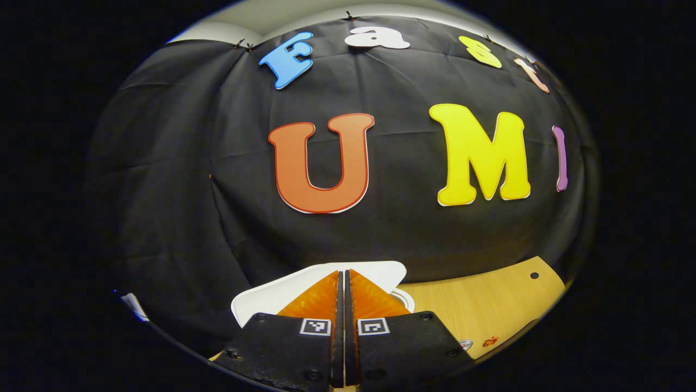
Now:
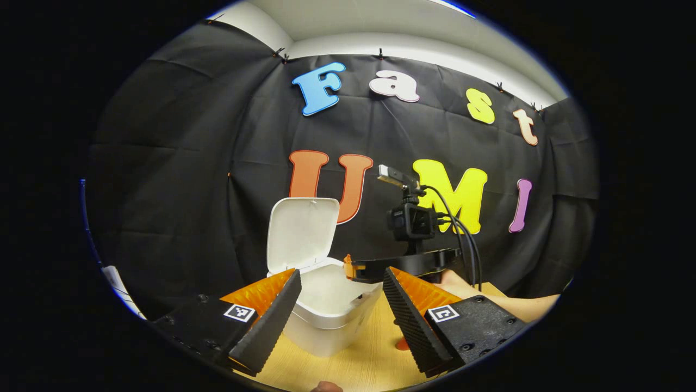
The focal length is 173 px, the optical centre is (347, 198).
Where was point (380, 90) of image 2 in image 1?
[361, 43]
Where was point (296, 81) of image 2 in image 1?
[262, 61]
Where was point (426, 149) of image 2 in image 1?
[441, 92]
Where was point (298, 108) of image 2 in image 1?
[270, 84]
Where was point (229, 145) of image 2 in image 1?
[204, 144]
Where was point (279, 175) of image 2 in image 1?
[262, 162]
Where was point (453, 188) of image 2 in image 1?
[490, 138]
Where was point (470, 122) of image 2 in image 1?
[478, 65]
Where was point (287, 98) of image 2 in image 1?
[256, 79]
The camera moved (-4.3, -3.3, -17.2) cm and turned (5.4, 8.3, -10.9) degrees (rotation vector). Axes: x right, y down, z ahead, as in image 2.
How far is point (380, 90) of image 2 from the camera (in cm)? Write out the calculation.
Match in image 1: (361, 43)
Lens distortion: too large to triangulate
Depth ≈ 58.3 cm
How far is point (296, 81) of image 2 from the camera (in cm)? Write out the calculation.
Match in image 1: (262, 61)
Lens distortion: too large to triangulate
Depth ≈ 60.7 cm
